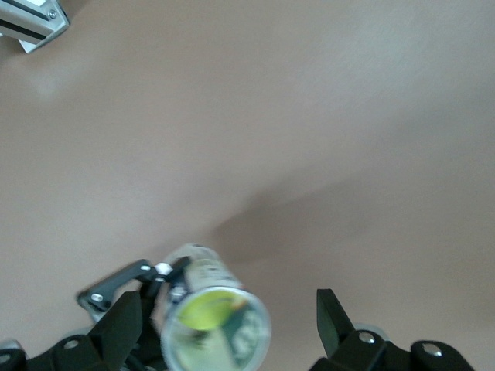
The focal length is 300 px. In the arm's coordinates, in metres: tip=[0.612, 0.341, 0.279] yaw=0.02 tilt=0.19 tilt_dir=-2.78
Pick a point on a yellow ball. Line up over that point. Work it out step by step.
Yellow ball: pixel (207, 313)
Where the gripper would land: (273, 194)
Gap right in the picture ~ -0.033 m
Gap up in the picture ~ -0.052 m
Picture right, in the arm's axes = (cos(yaw), sin(yaw)) = (cos(0.02), sin(0.02)) = (1.000, 0.020)
Picture up, in the arm's axes = (-sin(yaw), cos(yaw)) = (-0.020, 1.000)
Move = gap right * picture right + gap up * picture up = -0.033 * (1.000, 0.020) + (-0.052) * (-0.020, 1.000) = (-0.032, -0.053) m
Goal = tip + move = (0.612, 0.341) + (-0.032, -0.053) = (0.580, 0.288) m
Distance to move = sqrt((-0.032)**2 + (-0.053)**2) = 0.062 m
Lined up to begin with (within 0.02 m)? 0.062 >= 0.02, so no
